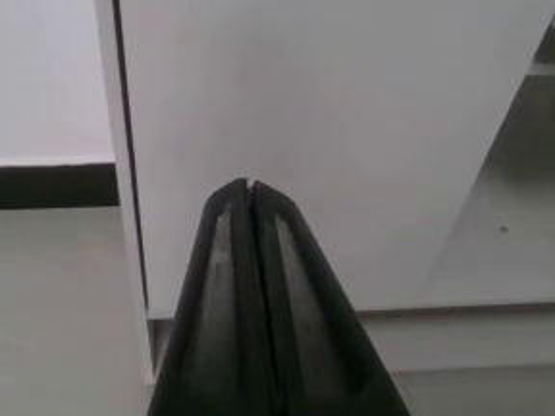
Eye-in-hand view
What's the 3D distance pixel column 158, row 74 to pixel column 118, row 16, in inches? Number only. Answer: 1.8
I need to know which is nearer the camera, pixel column 54, row 330 or pixel column 372, row 280. Answer: pixel column 372, row 280
depth from camera for pixel column 114, row 35
Report lengths in inches. Number only. Answer: 14.6
